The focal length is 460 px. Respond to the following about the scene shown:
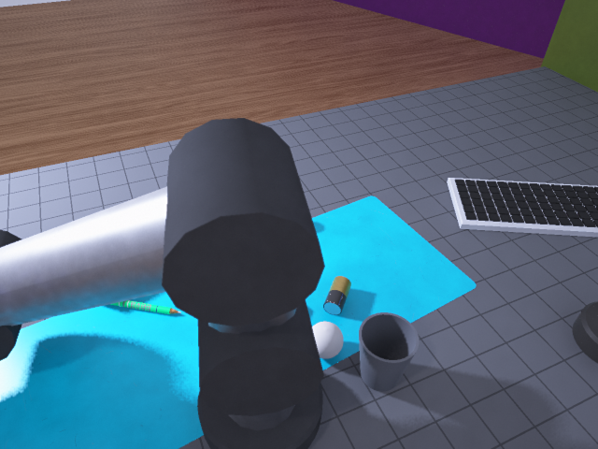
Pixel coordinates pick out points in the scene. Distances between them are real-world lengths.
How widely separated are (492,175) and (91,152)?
78.97 inches

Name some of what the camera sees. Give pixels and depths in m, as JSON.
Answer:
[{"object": "cup", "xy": [385, 344], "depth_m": 0.561}, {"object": "battery", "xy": [337, 296], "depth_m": 0.619}, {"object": "pen", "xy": [147, 307], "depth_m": 0.622}, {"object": "ball", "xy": [328, 339], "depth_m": 0.550}]

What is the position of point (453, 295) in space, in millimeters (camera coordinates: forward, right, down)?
(657, 219, 100)

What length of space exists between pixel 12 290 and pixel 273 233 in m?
0.27

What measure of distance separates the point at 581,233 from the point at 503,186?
5.75 inches

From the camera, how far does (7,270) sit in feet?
1.33

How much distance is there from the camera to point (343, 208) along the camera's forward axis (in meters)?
0.80

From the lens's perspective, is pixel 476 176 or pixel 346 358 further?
pixel 476 176

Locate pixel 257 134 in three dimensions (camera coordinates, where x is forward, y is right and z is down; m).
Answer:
(0.336, -0.030, -0.065)

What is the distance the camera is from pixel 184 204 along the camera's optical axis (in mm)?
284

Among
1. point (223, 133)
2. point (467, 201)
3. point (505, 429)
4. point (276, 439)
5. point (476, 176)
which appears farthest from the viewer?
point (476, 176)

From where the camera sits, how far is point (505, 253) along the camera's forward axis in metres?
0.72

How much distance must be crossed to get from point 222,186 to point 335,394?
1.159 ft

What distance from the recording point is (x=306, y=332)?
386 mm

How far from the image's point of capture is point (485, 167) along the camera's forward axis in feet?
2.96

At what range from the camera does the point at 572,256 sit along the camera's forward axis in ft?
2.36

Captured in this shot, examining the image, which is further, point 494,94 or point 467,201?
point 494,94

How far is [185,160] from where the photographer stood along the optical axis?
1.046 ft
